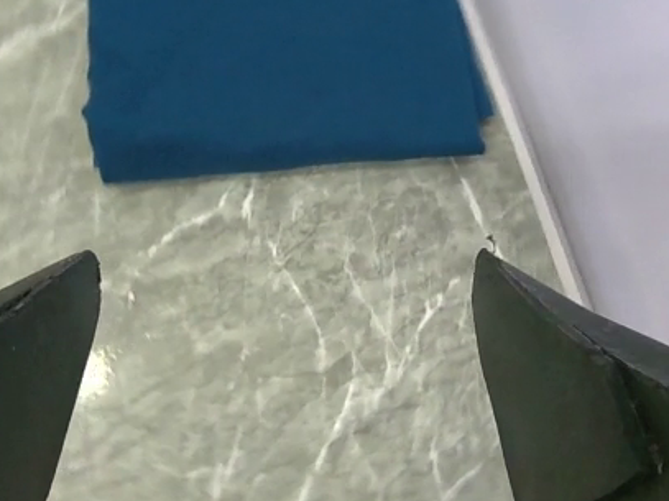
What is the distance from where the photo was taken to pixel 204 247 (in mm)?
400

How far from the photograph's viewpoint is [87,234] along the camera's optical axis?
0.398m

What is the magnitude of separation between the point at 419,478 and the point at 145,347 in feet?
0.572

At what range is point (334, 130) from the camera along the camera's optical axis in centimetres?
39.9

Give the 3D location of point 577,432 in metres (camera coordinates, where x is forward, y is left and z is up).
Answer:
(0.096, -0.034, -0.026)

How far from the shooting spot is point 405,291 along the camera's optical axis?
15.84 inches

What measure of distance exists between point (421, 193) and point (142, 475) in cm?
23.6

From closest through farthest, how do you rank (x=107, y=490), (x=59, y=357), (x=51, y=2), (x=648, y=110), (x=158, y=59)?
(x=59, y=357), (x=648, y=110), (x=107, y=490), (x=158, y=59), (x=51, y=2)

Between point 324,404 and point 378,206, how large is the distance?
0.126m

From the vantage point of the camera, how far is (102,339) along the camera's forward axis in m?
0.383

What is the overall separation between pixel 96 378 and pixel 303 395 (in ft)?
0.396

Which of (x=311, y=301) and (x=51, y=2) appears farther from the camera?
(x=51, y=2)

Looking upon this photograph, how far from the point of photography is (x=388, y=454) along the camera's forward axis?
1.241 feet

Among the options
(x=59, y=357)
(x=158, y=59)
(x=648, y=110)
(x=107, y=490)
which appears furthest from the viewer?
(x=158, y=59)

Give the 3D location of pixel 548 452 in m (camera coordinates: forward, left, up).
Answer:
(0.107, -0.034, -0.032)

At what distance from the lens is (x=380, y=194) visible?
41.6 cm

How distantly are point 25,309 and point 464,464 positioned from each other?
1.040 feet

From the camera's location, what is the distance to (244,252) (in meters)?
0.401

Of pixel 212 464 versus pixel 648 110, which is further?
pixel 212 464

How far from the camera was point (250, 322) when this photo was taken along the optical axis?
39.1 cm

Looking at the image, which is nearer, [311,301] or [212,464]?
[212,464]

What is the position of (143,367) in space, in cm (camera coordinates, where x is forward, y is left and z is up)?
(38.1, 11.2, -6.8)

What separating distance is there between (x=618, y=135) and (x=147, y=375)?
29.7 centimetres
